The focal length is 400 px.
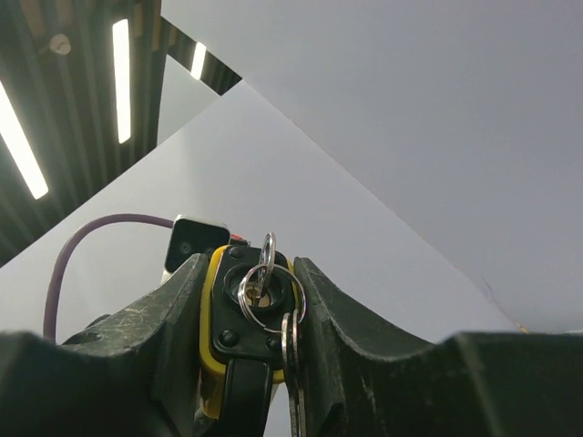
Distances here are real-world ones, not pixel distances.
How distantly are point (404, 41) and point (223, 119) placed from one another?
432mm

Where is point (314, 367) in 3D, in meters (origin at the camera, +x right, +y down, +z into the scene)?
(0.005, 0.035, 0.094)

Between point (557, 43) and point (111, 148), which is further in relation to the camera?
point (111, 148)

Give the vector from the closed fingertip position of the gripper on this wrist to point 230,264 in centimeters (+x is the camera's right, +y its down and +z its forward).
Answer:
(-0.3, -0.4, -2.6)

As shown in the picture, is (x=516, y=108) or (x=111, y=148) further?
(x=111, y=148)

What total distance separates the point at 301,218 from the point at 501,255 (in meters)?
0.426

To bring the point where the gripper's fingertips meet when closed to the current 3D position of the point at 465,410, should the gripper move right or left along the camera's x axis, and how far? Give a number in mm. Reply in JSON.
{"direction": "right", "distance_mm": 31}

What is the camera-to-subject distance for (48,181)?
9.177 feet

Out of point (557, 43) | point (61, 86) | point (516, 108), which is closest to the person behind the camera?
point (557, 43)

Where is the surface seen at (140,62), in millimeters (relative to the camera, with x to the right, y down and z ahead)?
(-1064, -1103, 2696)

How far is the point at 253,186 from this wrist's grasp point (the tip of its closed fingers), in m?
0.738

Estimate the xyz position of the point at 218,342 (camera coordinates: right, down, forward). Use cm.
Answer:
(-2.0, 3.4, 10.7)

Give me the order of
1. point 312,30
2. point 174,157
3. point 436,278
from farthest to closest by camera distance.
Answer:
point 436,278, point 174,157, point 312,30

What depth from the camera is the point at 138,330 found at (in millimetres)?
77

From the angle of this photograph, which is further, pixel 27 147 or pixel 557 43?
pixel 27 147

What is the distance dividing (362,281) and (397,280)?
0.091 m

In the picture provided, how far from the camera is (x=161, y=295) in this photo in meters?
0.101

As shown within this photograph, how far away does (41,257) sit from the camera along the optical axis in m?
0.669

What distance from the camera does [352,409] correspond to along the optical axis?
64 millimetres

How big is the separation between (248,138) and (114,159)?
270.9 cm

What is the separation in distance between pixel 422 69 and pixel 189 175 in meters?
0.488

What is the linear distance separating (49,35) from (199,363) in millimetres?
2629

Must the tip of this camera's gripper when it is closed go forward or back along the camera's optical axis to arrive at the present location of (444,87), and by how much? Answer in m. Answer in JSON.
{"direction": "forward", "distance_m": 0.536}

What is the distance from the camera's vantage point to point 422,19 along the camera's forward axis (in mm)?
625

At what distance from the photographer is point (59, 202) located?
305.6 cm

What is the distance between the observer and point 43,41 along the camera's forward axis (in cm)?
209.8

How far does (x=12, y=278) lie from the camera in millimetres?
639
